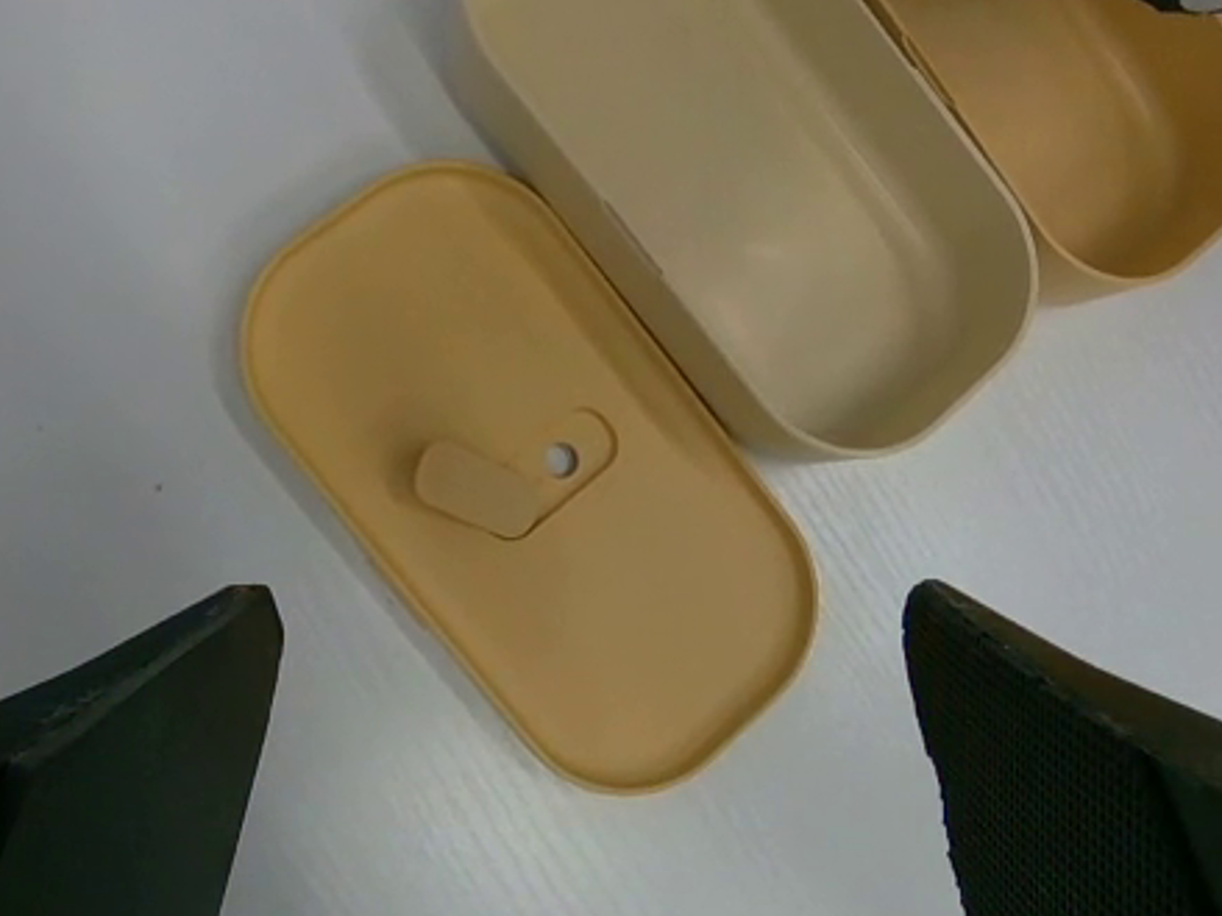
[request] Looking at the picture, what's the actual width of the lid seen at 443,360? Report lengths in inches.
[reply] 4.0 in
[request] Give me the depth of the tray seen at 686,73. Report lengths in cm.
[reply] 33.2 cm
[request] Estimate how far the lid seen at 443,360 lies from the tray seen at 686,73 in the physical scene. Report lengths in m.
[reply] 0.118 m
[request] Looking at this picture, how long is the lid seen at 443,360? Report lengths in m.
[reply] 0.186 m
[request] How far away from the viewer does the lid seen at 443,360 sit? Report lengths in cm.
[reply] 30.6 cm
